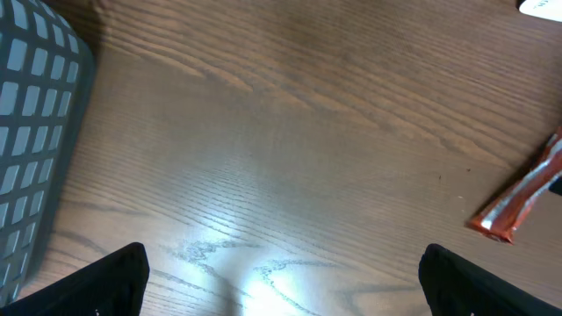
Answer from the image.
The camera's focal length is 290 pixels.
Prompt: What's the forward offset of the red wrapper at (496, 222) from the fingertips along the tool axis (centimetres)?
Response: 22.5 centimetres from the fingertips.

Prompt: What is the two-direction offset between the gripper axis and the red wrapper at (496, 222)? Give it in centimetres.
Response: Move the gripper 27.9 centimetres right and 16.5 centimetres down.

